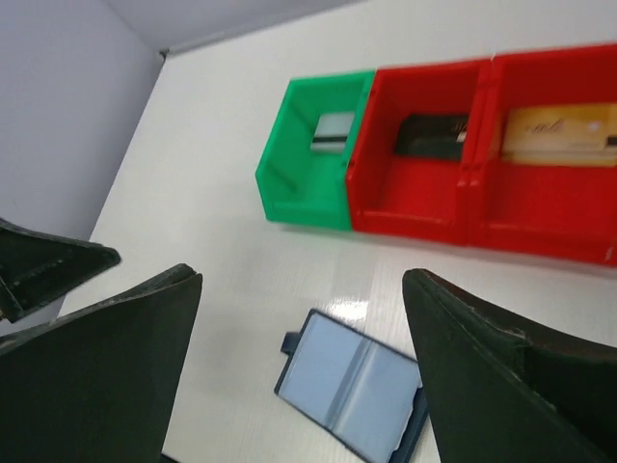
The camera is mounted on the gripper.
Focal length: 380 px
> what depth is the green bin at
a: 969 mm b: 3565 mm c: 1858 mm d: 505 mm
d: 505 mm
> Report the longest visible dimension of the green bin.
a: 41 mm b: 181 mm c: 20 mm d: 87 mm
b: 181 mm
